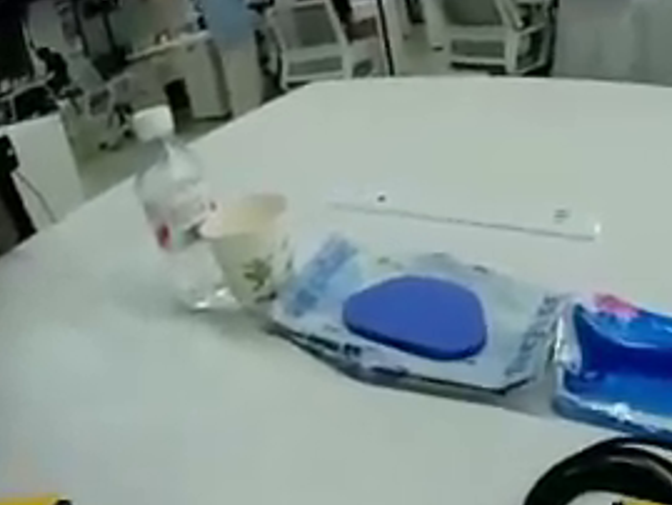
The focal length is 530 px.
Checking the spot at pixel (420, 163) against the spot at pixel (630, 181), the farther from the camera turns out to be the spot at pixel (420, 163).
As far as I can tell, the spot at pixel (450, 263) is 41.4 centimeters from the camera.
The camera's distance to the thin white strip at pixel (465, 216) is greater than its distance to the packet at pixel (660, 368) by 24.2 centimeters.
Of the spot at pixel (455, 498) and the spot at pixel (398, 393), the camera is closer to the spot at pixel (455, 498).
The picture puts the spot at pixel (650, 73) at a depth of 127.4 centimeters.
